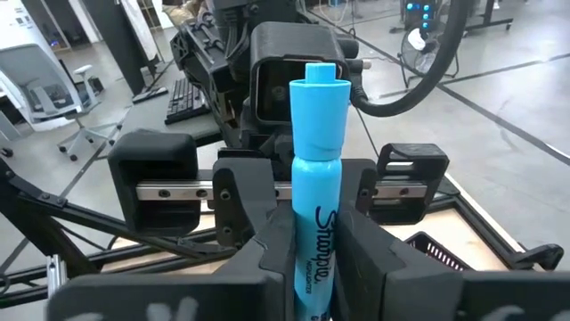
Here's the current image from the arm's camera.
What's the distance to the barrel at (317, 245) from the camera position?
approximately 9 centimeters

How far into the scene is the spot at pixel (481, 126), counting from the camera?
approximately 226 centimeters

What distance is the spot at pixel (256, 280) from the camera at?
approximately 4 centimeters

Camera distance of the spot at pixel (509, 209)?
approximately 157 centimeters

